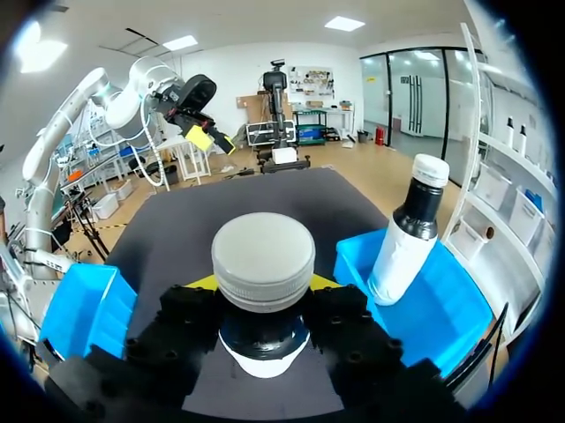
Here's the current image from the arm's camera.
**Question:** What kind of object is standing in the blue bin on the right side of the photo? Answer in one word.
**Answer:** Bottle

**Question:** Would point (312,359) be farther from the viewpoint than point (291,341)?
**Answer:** Yes.

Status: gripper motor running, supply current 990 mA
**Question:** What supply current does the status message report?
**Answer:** 990 mA

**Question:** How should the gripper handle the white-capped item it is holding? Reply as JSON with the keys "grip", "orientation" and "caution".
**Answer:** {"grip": "hold the body firmly from both sides without crushing it", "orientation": "keep it upright with the cap on top", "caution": "avoid twisting the cap loose"}

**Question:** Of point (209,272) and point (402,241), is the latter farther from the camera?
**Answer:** No.

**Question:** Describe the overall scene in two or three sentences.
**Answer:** A gripper holds a dark bottle with a white lid and a pale label above a dark tabletop, with a blue bin on either side. A white robot arm with a black and yellow gripper reaches in from the left. Behind it is a bright, white-walled workshop with shelves, equipment and glass doors.

